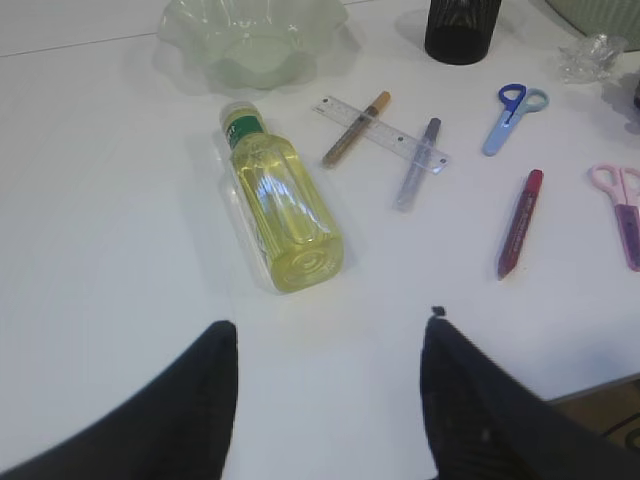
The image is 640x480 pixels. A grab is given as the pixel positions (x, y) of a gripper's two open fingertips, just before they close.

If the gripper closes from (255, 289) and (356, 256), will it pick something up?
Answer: No

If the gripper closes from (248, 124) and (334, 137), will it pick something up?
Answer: No

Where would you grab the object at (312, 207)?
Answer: [[226, 195], [310, 169]]

